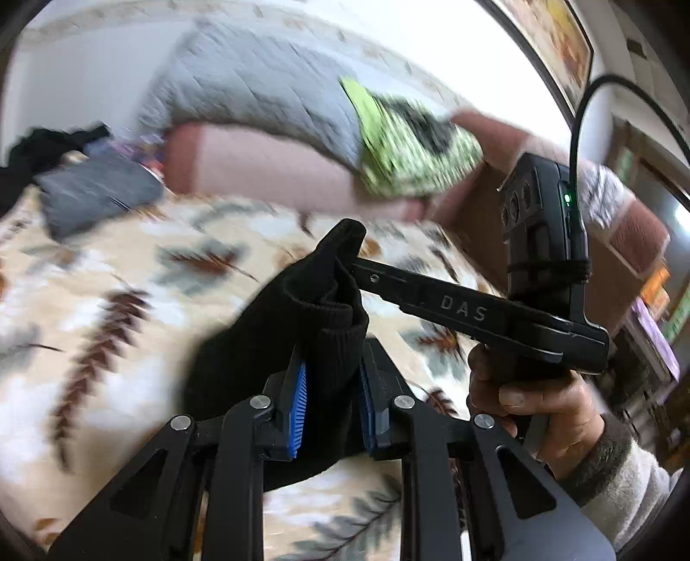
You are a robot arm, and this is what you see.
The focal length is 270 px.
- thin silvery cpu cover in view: no
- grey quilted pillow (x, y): 259,99
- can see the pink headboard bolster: yes
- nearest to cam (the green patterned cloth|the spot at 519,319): the spot at 519,319
